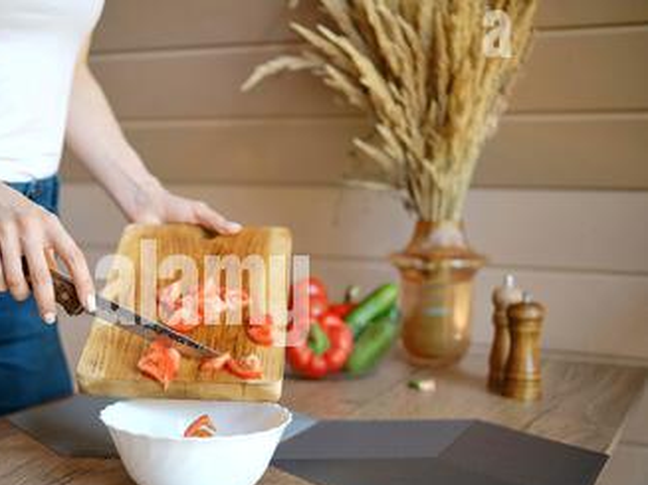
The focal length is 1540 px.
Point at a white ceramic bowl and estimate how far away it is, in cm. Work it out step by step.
Pixel: (195, 456)
Opposite edges: (115, 444), (274, 448)
Apparent size = sqrt((274 - 115)**2 + (448 - 444)**2) = 159 px
Real size ~ 15.8 cm
Depth = focal length * real size / apparent size = 1540 * 15.8 / 159 = 153.0 cm
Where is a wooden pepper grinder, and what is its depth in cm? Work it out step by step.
Pixel: (502, 333)
Opposite edges: (496, 392), (508, 276)
Apparent size = sqrt((508 - 496)**2 + (392 - 276)**2) = 117 px
Real size ~ 15.4 cm
Depth = focal length * real size / apparent size = 1540 * 15.4 / 117 = 202.7 cm
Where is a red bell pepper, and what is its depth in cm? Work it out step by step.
Pixel: (322, 347)
Opposite edges: (296, 371), (345, 325)
Apparent size = sqrt((345 - 296)**2 + (371 - 325)**2) = 67 px
Real size ~ 8.9 cm
Depth = focal length * real size / apparent size = 1540 * 8.9 / 67 = 204.6 cm
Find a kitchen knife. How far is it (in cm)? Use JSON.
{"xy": [115, 313], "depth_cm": 165.5}
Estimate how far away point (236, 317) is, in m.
1.761
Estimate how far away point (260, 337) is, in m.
1.701
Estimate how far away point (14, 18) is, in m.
1.788
